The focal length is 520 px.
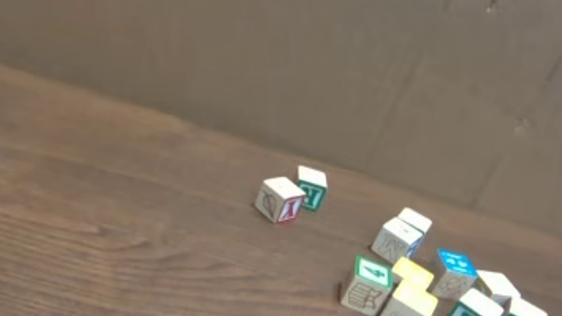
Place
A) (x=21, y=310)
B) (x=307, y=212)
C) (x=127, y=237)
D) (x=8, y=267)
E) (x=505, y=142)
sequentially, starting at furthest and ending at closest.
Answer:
(x=505, y=142) > (x=307, y=212) > (x=127, y=237) > (x=8, y=267) > (x=21, y=310)

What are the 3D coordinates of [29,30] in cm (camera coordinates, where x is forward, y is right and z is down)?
(58.8, -29.4, -14.8)

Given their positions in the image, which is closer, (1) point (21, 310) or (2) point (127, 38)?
(1) point (21, 310)

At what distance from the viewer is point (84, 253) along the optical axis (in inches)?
13.70

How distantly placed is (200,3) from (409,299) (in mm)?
380

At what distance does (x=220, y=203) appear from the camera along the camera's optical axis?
0.47 metres

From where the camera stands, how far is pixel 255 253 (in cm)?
42.2

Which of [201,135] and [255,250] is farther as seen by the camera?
[201,135]

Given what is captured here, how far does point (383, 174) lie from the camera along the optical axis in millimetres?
651

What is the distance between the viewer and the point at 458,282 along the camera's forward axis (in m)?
0.45

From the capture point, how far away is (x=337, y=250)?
1.540 feet

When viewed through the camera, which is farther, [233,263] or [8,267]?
[233,263]

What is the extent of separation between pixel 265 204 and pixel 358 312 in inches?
5.32

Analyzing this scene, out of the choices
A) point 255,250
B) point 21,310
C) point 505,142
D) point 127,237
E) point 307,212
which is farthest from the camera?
point 505,142

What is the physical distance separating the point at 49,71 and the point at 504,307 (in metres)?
0.55

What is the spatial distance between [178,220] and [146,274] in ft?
0.26

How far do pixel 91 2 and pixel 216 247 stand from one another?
33.7cm

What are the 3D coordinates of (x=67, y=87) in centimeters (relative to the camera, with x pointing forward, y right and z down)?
(58.5, -24.8, -8.1)

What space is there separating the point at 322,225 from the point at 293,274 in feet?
0.32

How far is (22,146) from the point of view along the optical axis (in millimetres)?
443

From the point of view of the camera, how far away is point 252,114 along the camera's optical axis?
2.044 feet

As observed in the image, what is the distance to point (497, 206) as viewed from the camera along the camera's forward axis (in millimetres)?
667

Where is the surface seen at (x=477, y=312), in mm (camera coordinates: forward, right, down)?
(401, 151, 120)
